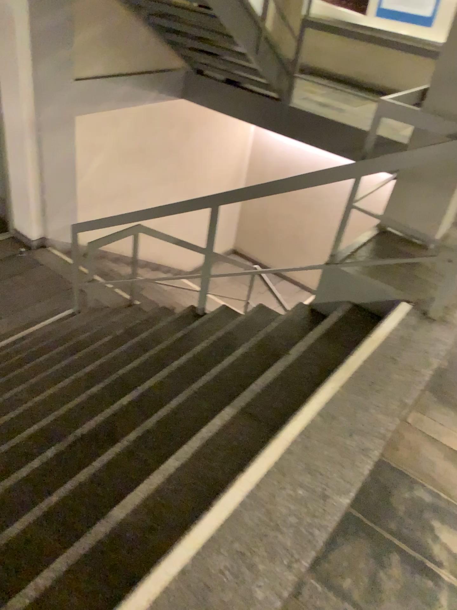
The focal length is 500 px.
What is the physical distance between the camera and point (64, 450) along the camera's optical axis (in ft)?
7.36

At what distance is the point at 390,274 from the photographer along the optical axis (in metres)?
2.98

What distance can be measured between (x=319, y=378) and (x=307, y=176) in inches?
47.4

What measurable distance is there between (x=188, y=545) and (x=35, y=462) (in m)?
1.02

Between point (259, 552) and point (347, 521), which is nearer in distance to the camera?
point (259, 552)

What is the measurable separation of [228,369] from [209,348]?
39cm

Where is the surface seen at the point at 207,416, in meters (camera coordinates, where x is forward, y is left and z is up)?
(2.24, 0.09, -0.53)

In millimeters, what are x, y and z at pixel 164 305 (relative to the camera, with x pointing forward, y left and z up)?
(4133, 521, -54)

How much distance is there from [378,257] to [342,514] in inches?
73.2

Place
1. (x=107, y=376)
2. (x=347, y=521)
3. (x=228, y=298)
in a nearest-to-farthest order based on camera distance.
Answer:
(x=347, y=521) < (x=107, y=376) < (x=228, y=298)

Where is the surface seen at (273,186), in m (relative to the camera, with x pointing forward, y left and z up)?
(2.92, -0.27, 0.65)

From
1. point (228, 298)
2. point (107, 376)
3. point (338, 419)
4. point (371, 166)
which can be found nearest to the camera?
point (338, 419)

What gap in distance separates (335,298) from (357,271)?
0.23m

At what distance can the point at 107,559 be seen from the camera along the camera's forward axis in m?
1.54

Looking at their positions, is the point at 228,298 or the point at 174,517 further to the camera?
the point at 228,298

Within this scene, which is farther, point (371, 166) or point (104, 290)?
point (104, 290)

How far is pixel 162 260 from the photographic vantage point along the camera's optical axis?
16.4ft

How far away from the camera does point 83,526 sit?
68.6 inches

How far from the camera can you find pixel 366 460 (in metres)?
1.79

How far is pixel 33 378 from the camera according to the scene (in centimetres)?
325

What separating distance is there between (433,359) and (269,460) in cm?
99

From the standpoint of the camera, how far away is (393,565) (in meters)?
1.48

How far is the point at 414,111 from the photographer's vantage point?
98.9 inches
